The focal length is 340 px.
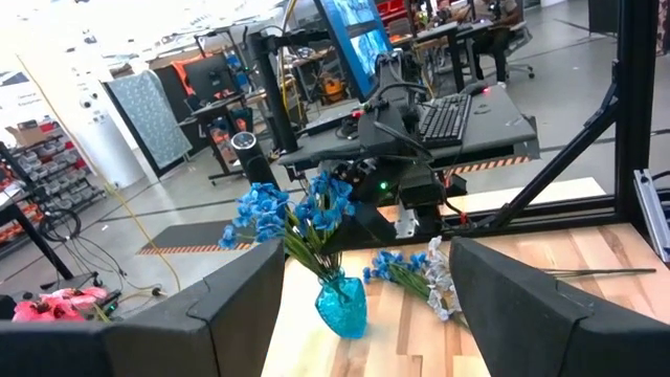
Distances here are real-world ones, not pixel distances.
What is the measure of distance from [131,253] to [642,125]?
3.836 m

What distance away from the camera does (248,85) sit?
4831 millimetres

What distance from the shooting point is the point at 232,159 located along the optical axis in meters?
4.668

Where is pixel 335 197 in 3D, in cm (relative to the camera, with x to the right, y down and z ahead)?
(-0.4, 0.8, 47.0)

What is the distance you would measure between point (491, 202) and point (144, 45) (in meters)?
5.623

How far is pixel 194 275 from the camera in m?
2.599

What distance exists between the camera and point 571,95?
10.949 ft

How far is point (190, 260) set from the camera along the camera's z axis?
2.844 metres

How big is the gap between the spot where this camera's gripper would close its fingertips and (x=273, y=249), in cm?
3.2

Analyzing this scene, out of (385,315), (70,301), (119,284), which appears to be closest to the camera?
(70,301)

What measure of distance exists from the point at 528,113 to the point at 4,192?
4408 mm

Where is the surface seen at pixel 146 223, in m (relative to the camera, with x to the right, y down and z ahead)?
(-2.243, 0.374, 3.935)

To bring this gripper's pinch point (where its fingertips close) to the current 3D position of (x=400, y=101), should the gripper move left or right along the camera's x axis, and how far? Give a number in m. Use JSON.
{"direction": "right", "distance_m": 0.088}

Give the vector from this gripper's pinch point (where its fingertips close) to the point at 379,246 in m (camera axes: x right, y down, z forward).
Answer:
(0.085, 0.107, 0.671)

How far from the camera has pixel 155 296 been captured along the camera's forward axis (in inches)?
98.79

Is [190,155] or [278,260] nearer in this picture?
[278,260]

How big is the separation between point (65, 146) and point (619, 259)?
633.6 centimetres

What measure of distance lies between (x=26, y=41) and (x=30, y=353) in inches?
238.75

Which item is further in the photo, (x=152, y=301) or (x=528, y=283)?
(x=152, y=301)

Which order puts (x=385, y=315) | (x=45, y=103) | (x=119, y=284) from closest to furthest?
(x=385, y=315) < (x=119, y=284) < (x=45, y=103)

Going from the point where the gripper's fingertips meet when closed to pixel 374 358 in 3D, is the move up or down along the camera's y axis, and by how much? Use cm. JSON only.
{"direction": "down", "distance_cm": 24.5}

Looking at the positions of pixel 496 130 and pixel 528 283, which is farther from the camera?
pixel 496 130

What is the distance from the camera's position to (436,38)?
3458mm

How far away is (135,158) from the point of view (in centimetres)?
541.2

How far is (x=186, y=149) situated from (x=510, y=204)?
18.889ft

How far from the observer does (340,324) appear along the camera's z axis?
1.847 ft

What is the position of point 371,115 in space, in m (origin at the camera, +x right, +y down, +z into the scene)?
(0.044, -0.101, 0.451)
